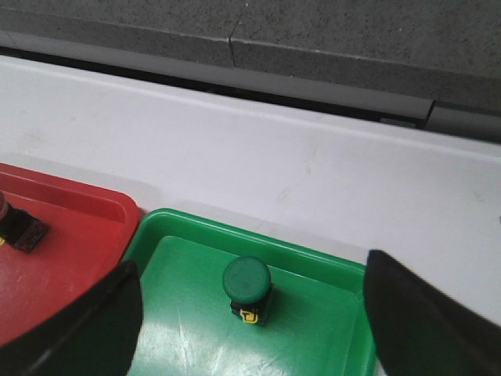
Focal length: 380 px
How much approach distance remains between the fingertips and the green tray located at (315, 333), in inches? 7.1
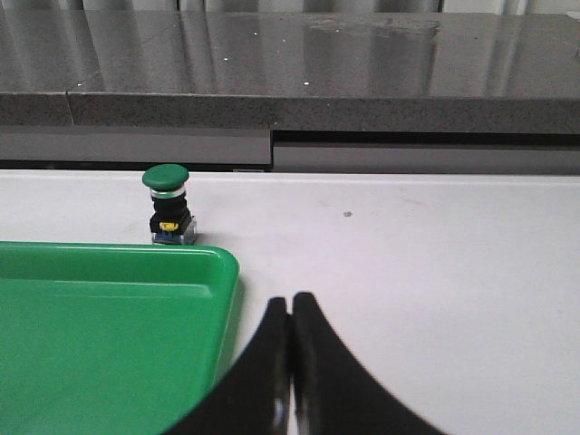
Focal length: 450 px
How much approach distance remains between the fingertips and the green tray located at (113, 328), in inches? 7.0
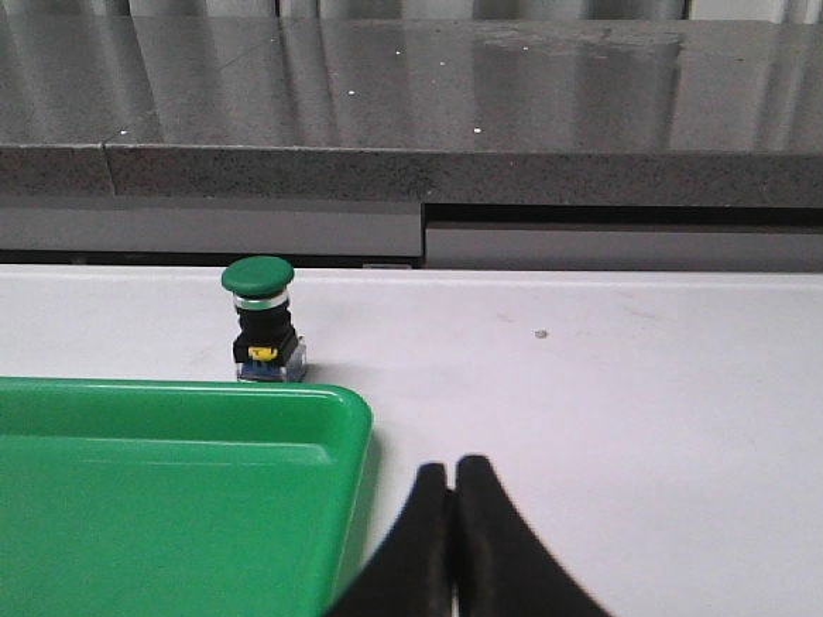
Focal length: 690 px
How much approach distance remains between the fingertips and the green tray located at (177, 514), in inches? 7.0
